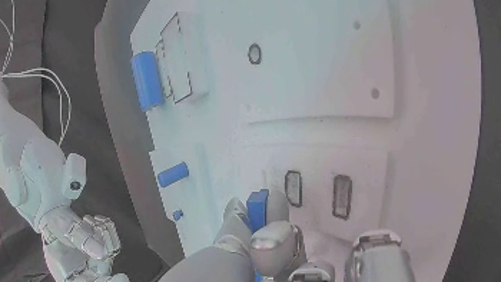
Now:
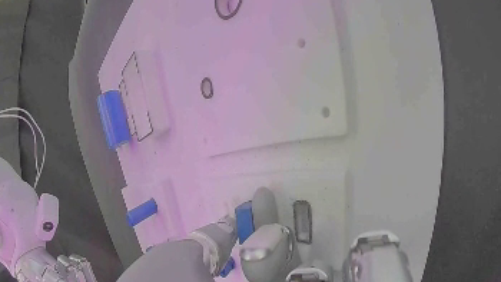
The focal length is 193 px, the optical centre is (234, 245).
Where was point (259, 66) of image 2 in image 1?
[312, 40]
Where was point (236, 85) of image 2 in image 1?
[286, 55]
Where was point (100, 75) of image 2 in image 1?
[133, 36]
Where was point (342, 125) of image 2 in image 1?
[390, 108]
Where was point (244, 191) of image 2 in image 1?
[283, 160]
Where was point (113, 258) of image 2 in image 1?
[132, 223]
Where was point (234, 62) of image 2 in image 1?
[285, 32]
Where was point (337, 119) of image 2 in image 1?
[385, 102]
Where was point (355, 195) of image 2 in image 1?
[395, 178]
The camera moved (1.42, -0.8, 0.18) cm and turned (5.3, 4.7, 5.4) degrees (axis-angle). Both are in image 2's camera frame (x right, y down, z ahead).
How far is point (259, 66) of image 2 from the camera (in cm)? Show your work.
Match in image 1: (312, 40)
Lens distortion: too large to triangulate
Estimated depth ≈ 9.2 cm
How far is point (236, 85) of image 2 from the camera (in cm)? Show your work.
Match in image 1: (286, 55)
Lens distortion: too large to triangulate
Estimated depth ≈ 10.5 cm
